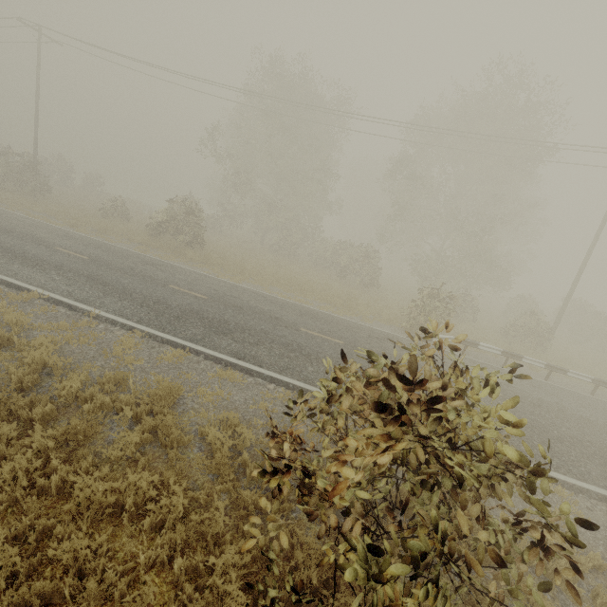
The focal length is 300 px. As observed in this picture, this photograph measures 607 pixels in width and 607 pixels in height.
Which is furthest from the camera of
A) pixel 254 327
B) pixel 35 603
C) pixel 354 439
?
pixel 254 327

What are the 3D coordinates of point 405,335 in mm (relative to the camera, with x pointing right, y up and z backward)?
(5233, -1631, -15578)

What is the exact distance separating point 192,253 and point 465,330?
17.7m

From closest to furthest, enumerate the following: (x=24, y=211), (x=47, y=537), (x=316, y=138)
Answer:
(x=47, y=537) → (x=24, y=211) → (x=316, y=138)

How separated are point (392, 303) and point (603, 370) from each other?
12648mm

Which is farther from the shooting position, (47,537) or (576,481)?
(576,481)

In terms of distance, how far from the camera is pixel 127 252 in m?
16.1

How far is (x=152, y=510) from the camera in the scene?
15.1 ft

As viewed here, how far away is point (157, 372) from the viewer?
24.7 ft

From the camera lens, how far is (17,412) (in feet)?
16.9

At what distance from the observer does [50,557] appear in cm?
343

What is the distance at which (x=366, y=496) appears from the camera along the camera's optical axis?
297 centimetres

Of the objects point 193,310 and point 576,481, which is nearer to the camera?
point 576,481

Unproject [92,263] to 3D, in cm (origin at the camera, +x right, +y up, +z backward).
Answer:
(-900, 172, -1294)

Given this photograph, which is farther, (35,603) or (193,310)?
(193,310)

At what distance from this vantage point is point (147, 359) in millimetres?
7895

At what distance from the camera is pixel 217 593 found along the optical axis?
153 inches

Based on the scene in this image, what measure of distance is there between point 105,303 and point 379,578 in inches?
411

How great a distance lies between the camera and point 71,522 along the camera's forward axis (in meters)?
4.05

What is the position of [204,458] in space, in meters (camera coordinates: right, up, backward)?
(-1.75, -2.74, -5.37)

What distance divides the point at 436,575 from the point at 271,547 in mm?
2638

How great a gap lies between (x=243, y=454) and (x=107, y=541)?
6.97ft
